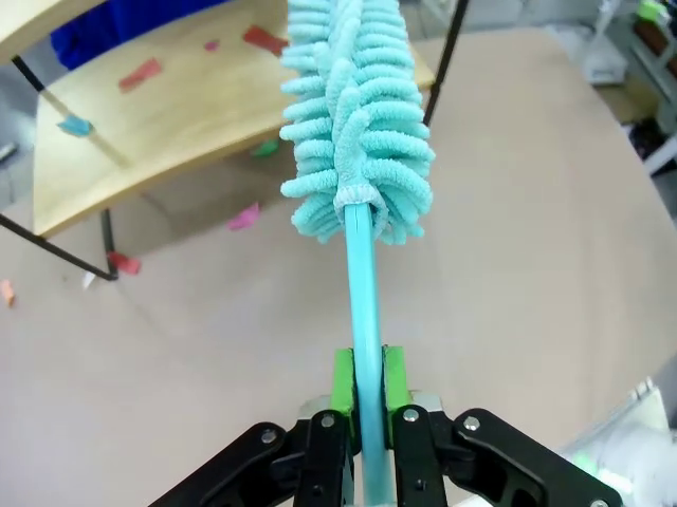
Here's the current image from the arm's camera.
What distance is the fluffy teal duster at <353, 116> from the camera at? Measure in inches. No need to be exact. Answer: 5 in.
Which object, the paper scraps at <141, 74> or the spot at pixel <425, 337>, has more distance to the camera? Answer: The spot at pixel <425, 337>.
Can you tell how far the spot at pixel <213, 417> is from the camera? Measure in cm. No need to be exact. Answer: 38 cm.
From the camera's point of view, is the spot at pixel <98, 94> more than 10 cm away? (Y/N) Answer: Y.
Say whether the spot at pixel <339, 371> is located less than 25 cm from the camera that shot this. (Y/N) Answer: Y.
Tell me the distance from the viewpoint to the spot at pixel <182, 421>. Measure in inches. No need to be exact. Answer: 15 in.
